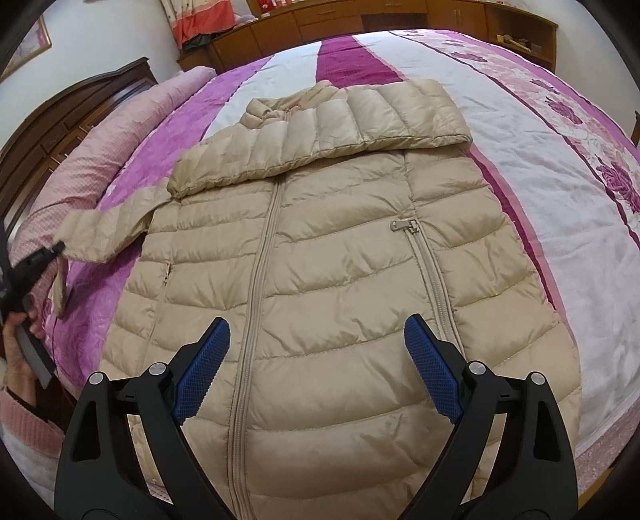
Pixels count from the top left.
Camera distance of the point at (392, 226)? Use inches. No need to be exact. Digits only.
7
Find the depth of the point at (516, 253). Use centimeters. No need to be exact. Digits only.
14
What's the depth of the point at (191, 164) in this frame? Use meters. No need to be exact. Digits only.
0.31
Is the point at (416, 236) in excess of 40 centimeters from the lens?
no
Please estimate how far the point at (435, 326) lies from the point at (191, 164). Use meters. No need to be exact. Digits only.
0.36
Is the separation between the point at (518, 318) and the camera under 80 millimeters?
no
